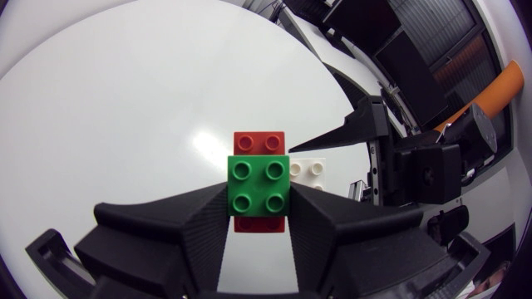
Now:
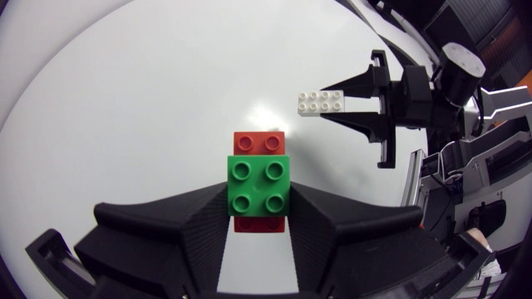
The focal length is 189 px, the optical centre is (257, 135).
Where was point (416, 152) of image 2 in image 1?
[355, 183]
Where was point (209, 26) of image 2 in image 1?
[142, 58]
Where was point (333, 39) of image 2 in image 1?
[270, 70]
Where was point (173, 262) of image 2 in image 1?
on the gripper
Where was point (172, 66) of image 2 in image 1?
[100, 102]
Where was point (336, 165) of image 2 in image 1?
hidden
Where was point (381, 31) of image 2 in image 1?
[328, 58]
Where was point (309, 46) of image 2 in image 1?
[241, 80]
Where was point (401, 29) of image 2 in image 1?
[351, 55]
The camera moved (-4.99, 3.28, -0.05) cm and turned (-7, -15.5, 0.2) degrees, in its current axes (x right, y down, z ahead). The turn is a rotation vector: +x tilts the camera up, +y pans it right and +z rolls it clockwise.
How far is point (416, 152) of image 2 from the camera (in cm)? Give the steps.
Same point in image 1: (355, 183)
Lens distortion: too large to triangulate
Estimated depth ~ 37.3 cm
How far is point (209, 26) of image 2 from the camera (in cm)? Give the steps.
Same point in image 1: (142, 58)
Lens distortion: too large to triangulate
Estimated depth ~ 35.8 cm
